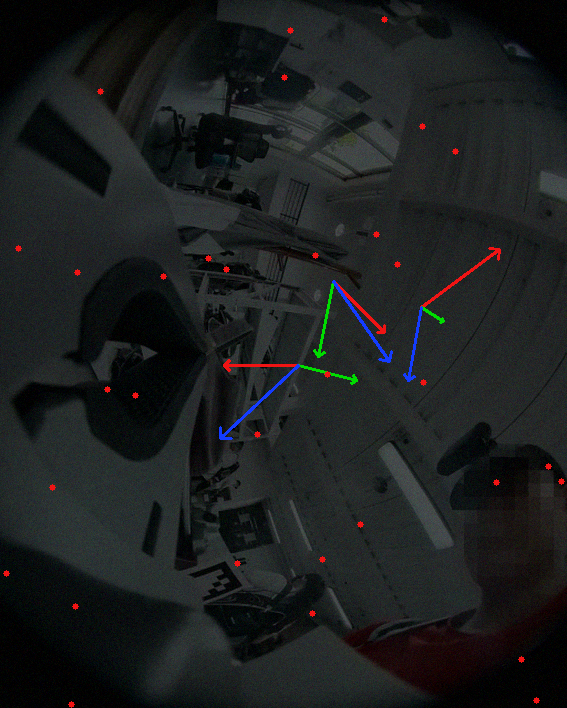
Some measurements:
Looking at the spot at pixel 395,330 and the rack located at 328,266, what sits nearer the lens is the rack located at 328,266.
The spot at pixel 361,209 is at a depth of 12.6 ft.
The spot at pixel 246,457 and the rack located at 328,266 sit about 19.6 ft from each other.
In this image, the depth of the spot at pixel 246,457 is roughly 16.3 ft.
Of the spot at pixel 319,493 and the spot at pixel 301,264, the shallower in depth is the spot at pixel 319,493.
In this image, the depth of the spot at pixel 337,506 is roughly 7.1 ft.
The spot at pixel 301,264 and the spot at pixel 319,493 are 21.6 ft apart.
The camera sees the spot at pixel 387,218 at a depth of 4.4 ft.
